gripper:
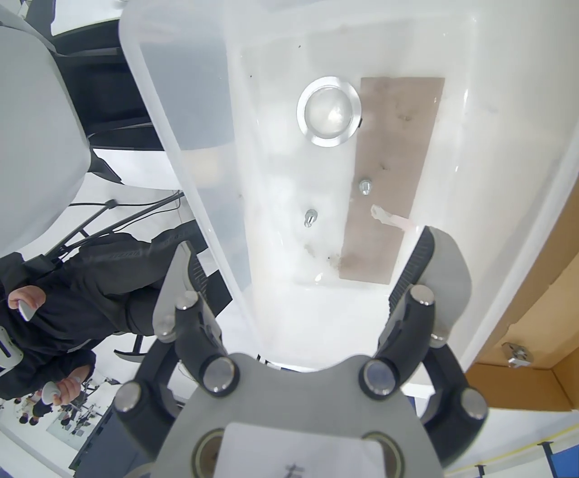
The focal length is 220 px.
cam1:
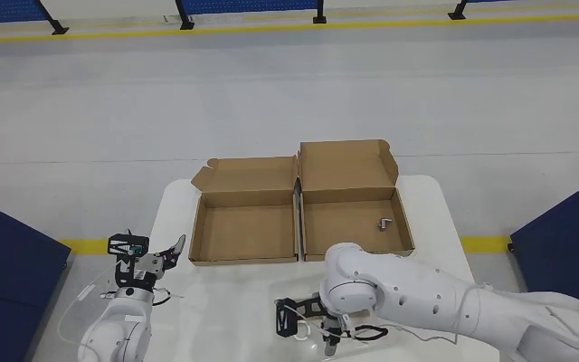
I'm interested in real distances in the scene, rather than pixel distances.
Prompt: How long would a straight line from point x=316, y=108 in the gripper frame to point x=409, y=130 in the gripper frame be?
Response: Just about 76 millimeters.

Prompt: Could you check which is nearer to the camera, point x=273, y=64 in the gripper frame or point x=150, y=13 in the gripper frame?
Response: Point x=150, y=13 in the gripper frame is the nearer one.

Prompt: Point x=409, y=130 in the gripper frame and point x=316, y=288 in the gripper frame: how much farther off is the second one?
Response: It's 128 millimeters farther away.

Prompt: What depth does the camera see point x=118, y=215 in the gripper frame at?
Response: About 1336 millimeters.

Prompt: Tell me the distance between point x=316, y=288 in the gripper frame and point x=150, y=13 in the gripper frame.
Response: Roughly 293 millimeters in a straight line.

